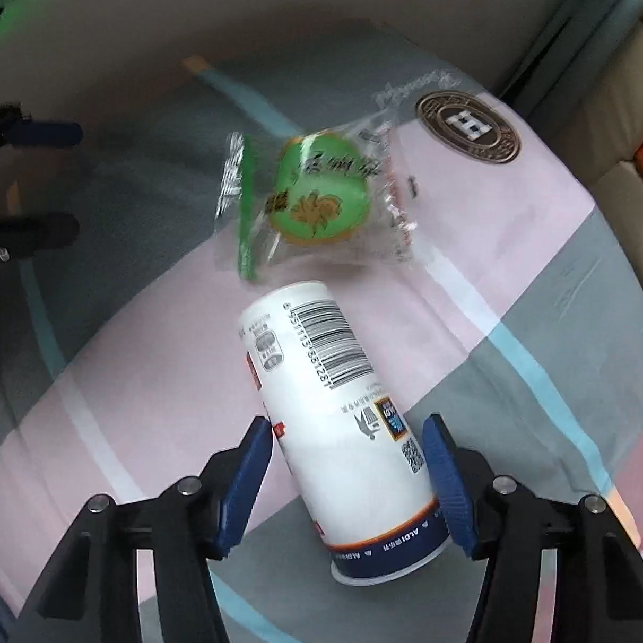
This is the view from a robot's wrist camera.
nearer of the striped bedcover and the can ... the can
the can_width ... 4.3cm
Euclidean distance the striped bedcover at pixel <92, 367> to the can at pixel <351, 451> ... 14.6cm
